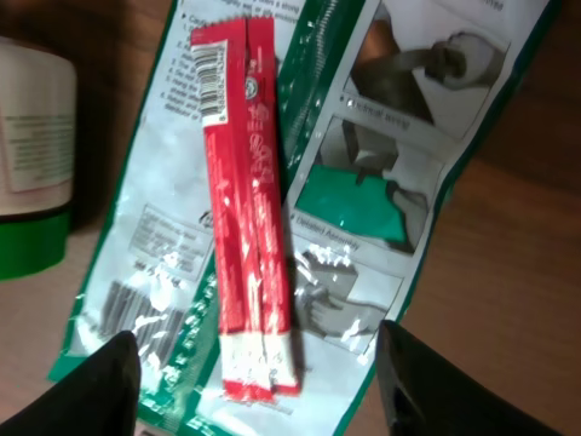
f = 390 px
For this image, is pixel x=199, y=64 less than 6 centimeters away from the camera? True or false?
false
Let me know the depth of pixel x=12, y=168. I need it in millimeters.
about 123 millimeters
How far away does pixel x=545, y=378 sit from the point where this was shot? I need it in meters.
about 0.175 meters
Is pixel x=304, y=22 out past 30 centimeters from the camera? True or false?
false
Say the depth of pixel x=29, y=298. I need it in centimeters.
about 18.8 centimeters
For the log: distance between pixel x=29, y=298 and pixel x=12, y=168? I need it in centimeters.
about 9.6 centimeters
